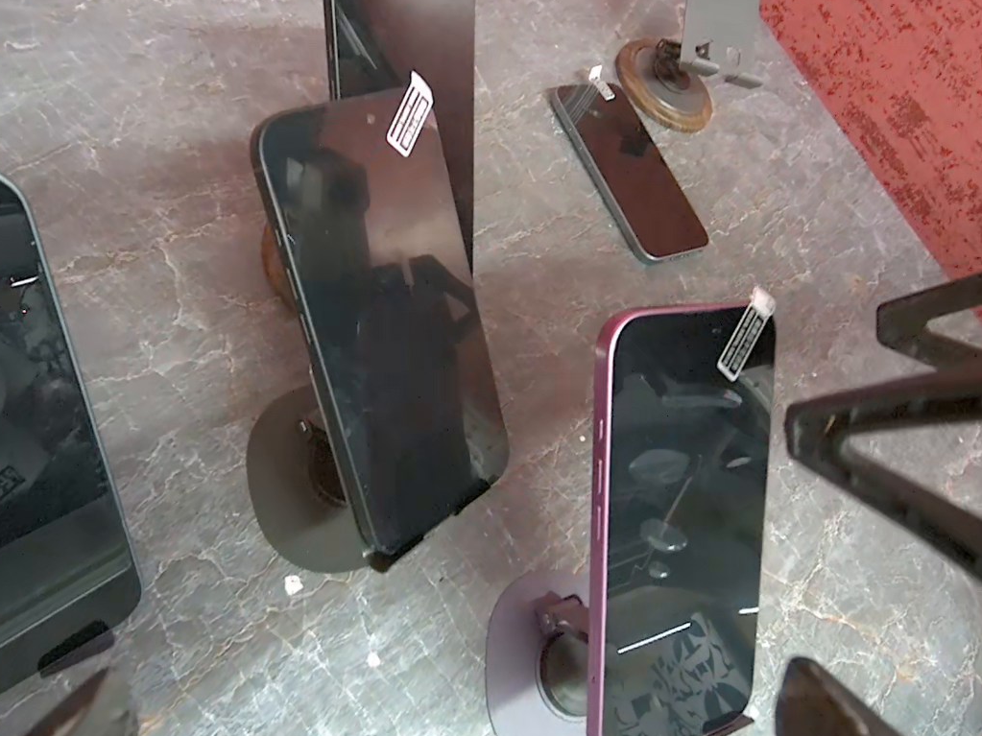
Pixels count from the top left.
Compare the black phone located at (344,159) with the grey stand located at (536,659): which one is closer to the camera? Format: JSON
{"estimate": "black phone"}
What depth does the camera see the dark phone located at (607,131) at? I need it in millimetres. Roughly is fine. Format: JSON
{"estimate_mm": 482}
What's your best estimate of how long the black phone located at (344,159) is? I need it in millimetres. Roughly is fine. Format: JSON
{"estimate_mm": 144}
